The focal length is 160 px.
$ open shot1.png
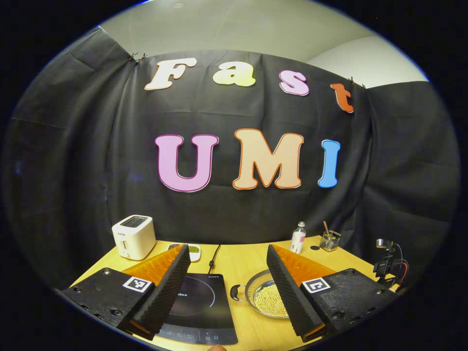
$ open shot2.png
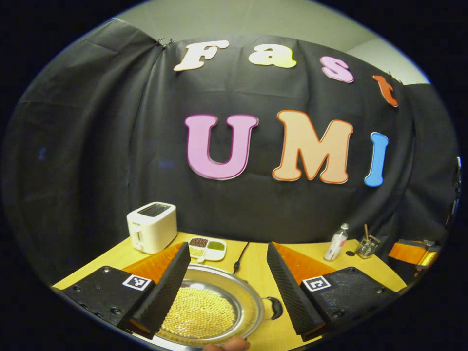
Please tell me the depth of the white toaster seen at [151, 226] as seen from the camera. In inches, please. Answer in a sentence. The range from the camera to the white toaster seen at [151, 226] is 18 inches.
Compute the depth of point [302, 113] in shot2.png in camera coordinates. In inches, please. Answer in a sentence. The depth of point [302, 113] in shot2.png is 21 inches.
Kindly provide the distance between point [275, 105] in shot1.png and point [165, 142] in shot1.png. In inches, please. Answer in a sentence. The actual distance between point [275, 105] in shot1.png and point [165, 142] in shot1.png is close to 23 inches.
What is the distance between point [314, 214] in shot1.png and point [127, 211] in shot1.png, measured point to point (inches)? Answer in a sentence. Going straight from point [314, 214] in shot1.png to point [127, 211] in shot1.png covers 41 inches.
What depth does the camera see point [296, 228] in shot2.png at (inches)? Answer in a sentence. From the lens, point [296, 228] in shot2.png is about 25 inches away.
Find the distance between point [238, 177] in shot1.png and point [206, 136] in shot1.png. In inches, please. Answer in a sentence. distance from point [238, 177] in shot1.png to point [206, 136] in shot1.png is roughly 10 inches
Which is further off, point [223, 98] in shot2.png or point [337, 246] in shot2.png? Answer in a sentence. Of point [223, 98] in shot2.png and point [337, 246] in shot2.png, the more remote from the camera is point [223, 98] in shot2.png.
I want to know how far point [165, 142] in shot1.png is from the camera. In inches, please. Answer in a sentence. The distance from the camera to point [165, 142] in shot1.png is 27 inches.
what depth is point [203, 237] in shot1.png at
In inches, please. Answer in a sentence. From the lens, point [203, 237] in shot1.png is about 30 inches away.
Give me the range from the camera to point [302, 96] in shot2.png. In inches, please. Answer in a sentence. Point [302, 96] in shot2.png lies at roughly 21 inches from the camera.
